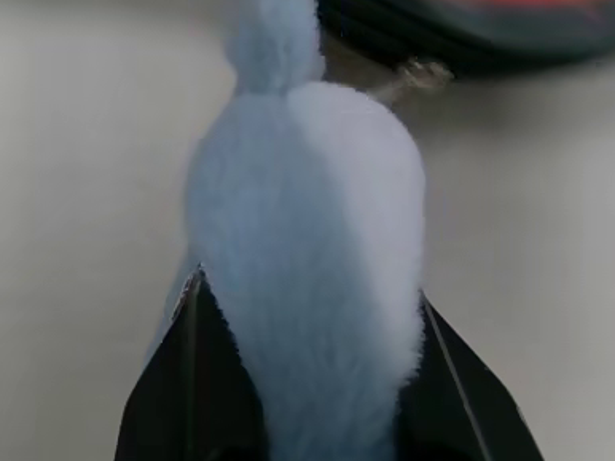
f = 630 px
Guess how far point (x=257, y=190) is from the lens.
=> Somewhere near 2.7 inches.
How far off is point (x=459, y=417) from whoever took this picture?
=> That's 2.5 inches.
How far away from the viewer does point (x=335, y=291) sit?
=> Roughly 2.5 inches from the viewpoint.
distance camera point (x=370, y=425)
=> It's roughly 2.4 inches from the lens.
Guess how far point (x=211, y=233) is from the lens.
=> Looks like 2.8 inches.
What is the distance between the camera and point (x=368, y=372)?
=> About 2.5 inches.
